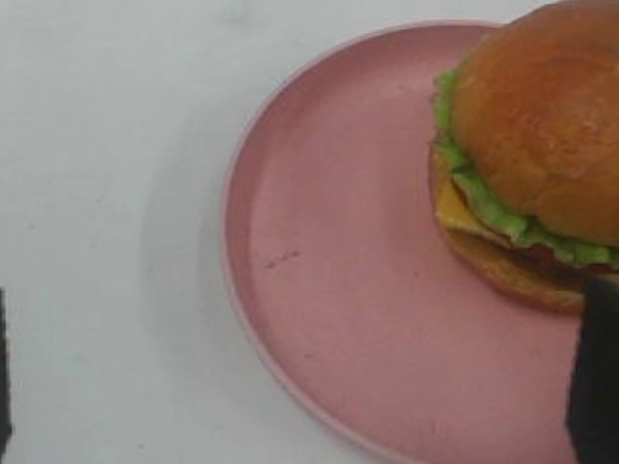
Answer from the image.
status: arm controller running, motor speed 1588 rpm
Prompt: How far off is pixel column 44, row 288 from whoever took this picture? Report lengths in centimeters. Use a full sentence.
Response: Looking through the camera, pixel column 44, row 288 is about 41 cm away.

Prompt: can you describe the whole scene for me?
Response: a pink plate rests on a plain white surface, with a burger on its right side that's partly cut off by the frame. the burger has a shiny brown bun, green lettuce and a yellow cheese slice. dark gripper fingers poke in at the left and right edges.

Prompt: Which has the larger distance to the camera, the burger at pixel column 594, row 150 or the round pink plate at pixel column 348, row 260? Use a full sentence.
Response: Between the burger at pixel column 594, row 150 and the round pink plate at pixel column 348, row 260, the object deeper in the scene is the round pink plate.

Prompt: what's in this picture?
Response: a burger with lettuce and cheese sits on a round pink plate on a white surface, with dark gripper fingers at the edges.

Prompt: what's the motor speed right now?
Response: 1588 rpm

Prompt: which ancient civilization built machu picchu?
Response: the inca

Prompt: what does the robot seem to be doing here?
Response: it seems to be picking up or placing a burger on a plate.

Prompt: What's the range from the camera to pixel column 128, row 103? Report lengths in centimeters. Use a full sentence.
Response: Pixel column 128, row 103 is at a depth of 46 cm.

